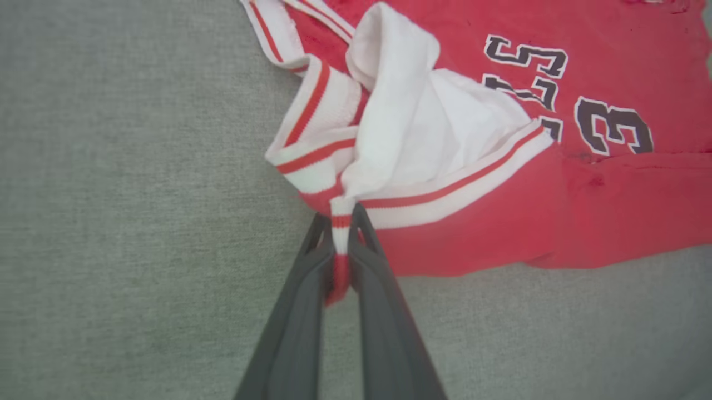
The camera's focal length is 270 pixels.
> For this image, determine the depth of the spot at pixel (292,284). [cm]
around 6.8 cm
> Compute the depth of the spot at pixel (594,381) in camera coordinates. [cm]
around 17.2 cm
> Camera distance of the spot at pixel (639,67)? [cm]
around 22.5 cm
